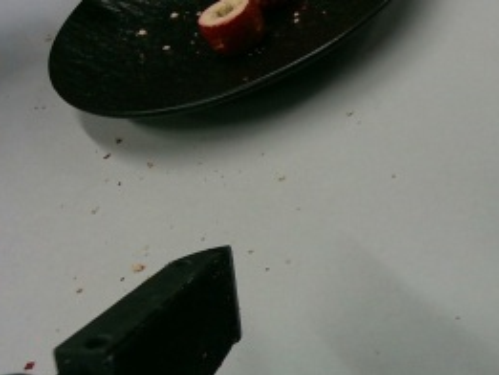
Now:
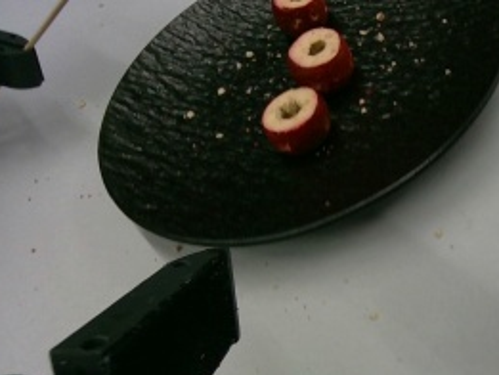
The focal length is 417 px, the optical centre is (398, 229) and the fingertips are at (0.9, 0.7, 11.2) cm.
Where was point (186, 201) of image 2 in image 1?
[124, 91]
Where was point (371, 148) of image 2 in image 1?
[297, 43]
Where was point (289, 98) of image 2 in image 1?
[225, 3]
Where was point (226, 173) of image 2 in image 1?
[167, 73]
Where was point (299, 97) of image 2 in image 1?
[234, 1]
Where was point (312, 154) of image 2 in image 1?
[245, 54]
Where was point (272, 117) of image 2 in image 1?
[207, 17]
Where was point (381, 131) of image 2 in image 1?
[308, 33]
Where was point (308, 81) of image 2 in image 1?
out of view
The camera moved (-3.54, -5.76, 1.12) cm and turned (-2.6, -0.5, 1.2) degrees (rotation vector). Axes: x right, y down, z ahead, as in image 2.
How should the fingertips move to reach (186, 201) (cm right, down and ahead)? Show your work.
In image 1: (124, 91)
Lens distortion: small
Without the rotation = (124, 91) rotated by (2.6, 0.5, -1.2) degrees = (122, 76)
Disparity in y = 76 - 201 = -125 px
Pixels from centre = 76 - 229 = -153 px
Depth = (focal length * move down - pixels from centre * move ahead) / disparity = (417 * (-5.76) - (-153) * 1.12) / (-125) = (-2401.92 - (-171.36)) / (-125) = -2230.56 / (-125) = 17.8 cm
Right of the camera = (x - centre x) * depth / focal length = (186 - 398) * 17.8 / 417 = -9.0 cm
Down from the camera = (y - centre y) * depth / focal length = (201 - 229) * 17.8 / 417 = -1.2 cm
From the fingertips = (right, down, depth) - fingertips = (-9.0, -1.2, 17.8) - (0.9, 0.7, 11.2) = (-9.9, -1.9, 6.6) cm
Between the fingers? no
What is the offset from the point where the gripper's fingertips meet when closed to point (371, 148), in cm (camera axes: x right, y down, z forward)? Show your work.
In image 1: (297, 43)
Lens distortion: small
Without the rotation = (297, 43) rotated by (2.6, 0.5, -1.2) degrees = (295, 22)
Disparity in y = 22 - 148 = -126 px
Pixels from centre = 22 - 229 = -207 px
Depth = (focal length * move down - pixels from centre * move ahead) / disparity = (417 * (-5.76) - (-207) * 1.12) / (-126) = (-2401.92 - (-231.84)) / (-126) = -2170.08 / (-126) = 17.2 cm
Right of the camera = (x - centre x) * depth / focal length = (371 - 398) * 17.2 / 417 = -1.1 cm
Down from the camera = (y - centre y) * depth / focal length = (148 - 229) * 17.2 / 417 = -3.3 cm
From the fingertips = (right, down, depth) - fingertips = (-1.1, -3.3, 17.2) - (0.9, 0.7, 11.2) = (-2.0, -4.0, 6.0) cm
Between the fingers? no
